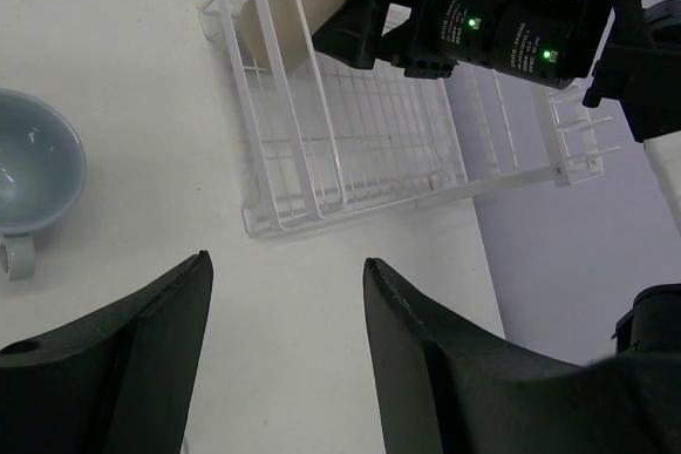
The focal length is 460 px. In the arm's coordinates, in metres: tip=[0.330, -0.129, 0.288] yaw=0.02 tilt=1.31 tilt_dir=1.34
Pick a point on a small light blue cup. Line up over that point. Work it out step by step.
Small light blue cup: at (7, 156)
Spot straight below the gripper: (52, 321)
Gap right in the picture ≈ -0.057 m
Gap up in the picture ≈ 0.106 m
Picture right, in the arm's axes = (cos(yaw), sin(yaw)) = (cos(0.02), sin(0.02)) = (1.000, 0.020)
Picture up, in the arm's axes = (-sin(yaw), cos(yaw)) = (-0.020, 1.000)
Move = gap right · picture right + gap up · picture up = -0.057 · (1.000, 0.020) + 0.106 · (-0.020, 1.000) = (-0.059, 0.105) m
New position = tip + move = (0.330, -0.129) + (-0.059, 0.105) = (0.271, -0.024) m
Length of the move = √((-0.059)² + 0.105²) = 0.120 m
Lined up before the move (within 0.02 m)? 0.120 ≥ 0.02, so no
